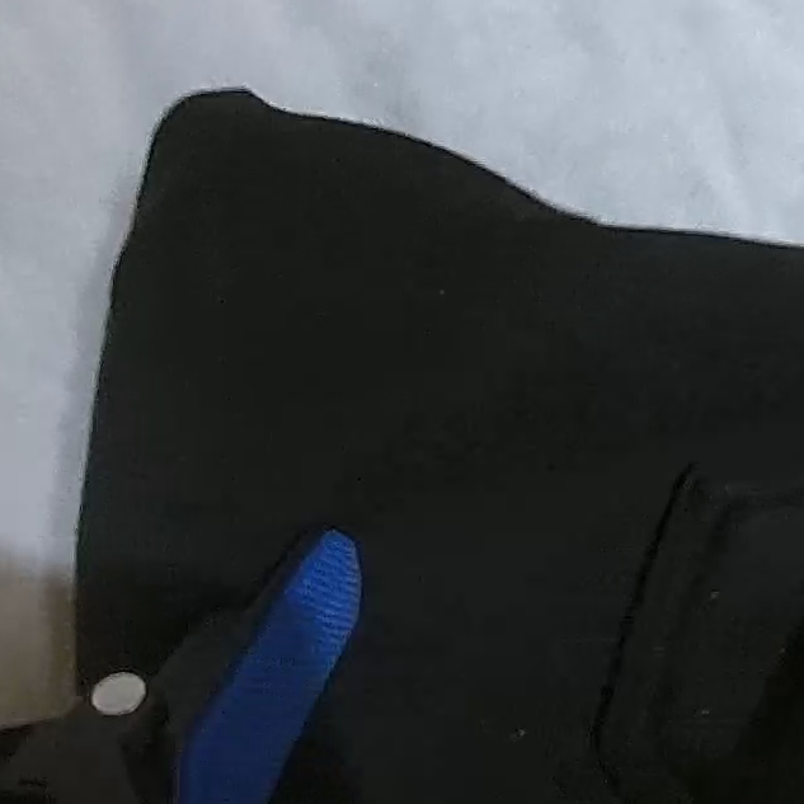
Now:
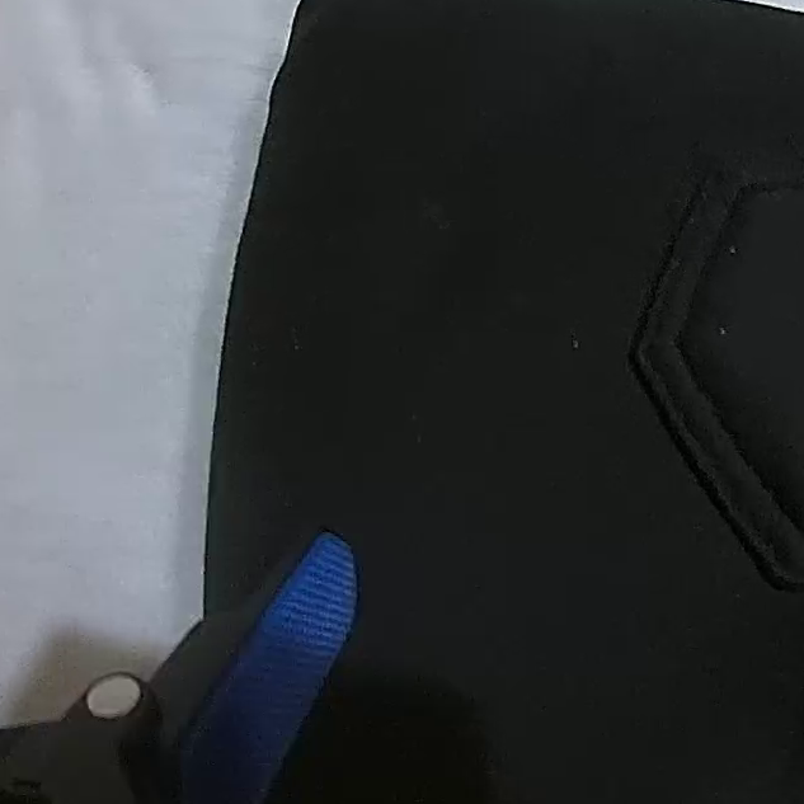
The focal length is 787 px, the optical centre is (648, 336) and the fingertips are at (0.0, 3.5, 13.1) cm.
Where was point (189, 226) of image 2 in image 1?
[25, 451]
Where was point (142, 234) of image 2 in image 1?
out of view
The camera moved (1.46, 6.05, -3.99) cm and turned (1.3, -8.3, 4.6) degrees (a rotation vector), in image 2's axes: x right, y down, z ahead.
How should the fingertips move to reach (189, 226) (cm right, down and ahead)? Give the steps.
In image 1: (25, 451)
Lens distortion: too large to triangulate
Depth by eye ≈ 17.4 cm
Right of the camera ≈ -11.7 cm
Down from the camera ≈ -2.8 cm
Offset = (right, down, depth) - fingertips = (-11.7, -2.8, 17.4) - (0.0, 3.5, 13.1) = (-11.7, -6.3, 4.3) cm
Between the fingers? no
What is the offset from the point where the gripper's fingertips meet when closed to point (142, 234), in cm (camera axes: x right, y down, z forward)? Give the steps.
In image 1: out of view, so can't triangulate
Depth by eye ≈ 17.0 cm
Right of the camera ≈ -13.0 cm
Down from the camera ≈ -2.6 cm
Offset = (right, down, depth) - fingertips = (-13.0, -2.6, 17.0) - (0.0, 3.5, 13.1) = (-13.0, -6.1, 3.9) cm
Between the fingers? no
